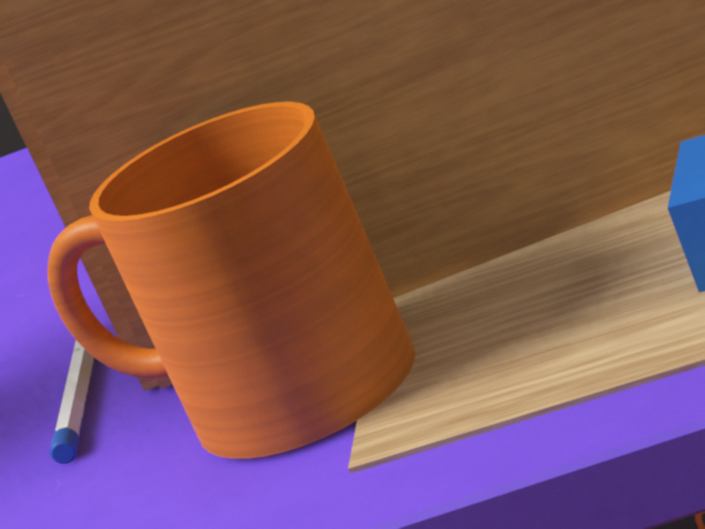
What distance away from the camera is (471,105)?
77.0cm

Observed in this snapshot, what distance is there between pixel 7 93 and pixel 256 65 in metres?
0.08

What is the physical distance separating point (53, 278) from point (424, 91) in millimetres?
137

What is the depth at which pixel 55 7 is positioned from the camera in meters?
0.75

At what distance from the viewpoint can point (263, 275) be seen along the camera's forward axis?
696mm

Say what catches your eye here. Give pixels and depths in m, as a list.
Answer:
- mug (242, 282): 0.696 m

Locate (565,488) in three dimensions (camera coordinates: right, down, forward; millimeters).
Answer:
(60, 63, 646)

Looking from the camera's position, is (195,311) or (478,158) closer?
(195,311)

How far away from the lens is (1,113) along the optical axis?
4.472 ft

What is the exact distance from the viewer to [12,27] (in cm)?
75.3

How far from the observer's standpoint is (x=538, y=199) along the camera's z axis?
783 mm

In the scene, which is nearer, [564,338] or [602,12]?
[564,338]

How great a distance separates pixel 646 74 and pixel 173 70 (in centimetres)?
15.7

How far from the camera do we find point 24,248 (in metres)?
1.01

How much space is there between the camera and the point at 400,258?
78.9 cm

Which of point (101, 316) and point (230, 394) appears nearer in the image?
point (230, 394)

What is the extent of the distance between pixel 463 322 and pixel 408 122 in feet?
0.23

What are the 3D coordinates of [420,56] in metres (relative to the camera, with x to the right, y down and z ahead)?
(0.023, -0.069, 0.763)
